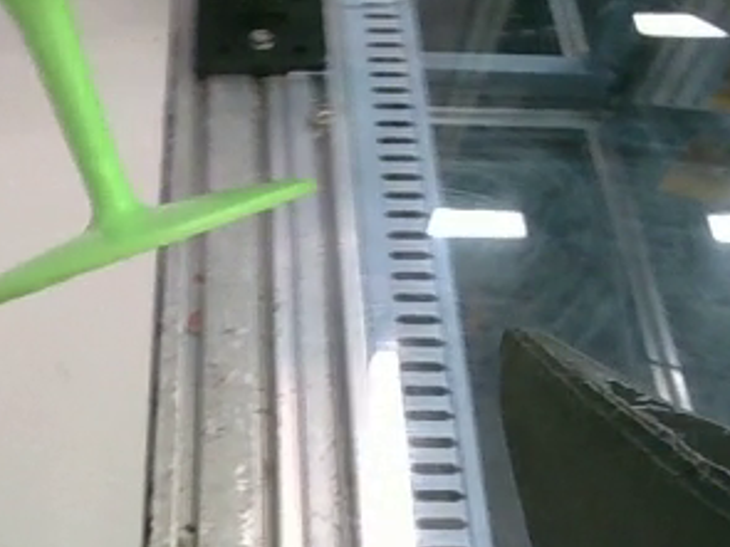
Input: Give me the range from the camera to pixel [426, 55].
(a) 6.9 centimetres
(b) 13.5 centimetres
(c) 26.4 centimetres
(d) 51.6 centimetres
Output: d
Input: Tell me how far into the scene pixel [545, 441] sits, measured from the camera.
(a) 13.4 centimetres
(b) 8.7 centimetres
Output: a
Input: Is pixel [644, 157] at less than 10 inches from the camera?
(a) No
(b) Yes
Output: a
